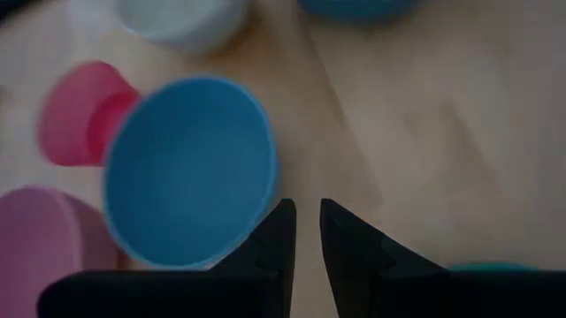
Q: Starting from the centre of the picture, which direction leads away from the pink bowl at pixel (56, 241), right or left?
[A] right [B] left
A: A
Q: To push the pink bowl at pixel (56, 241) aside, should the gripper travel along the left or right part of the frame?
[A] right [B] left
A: B
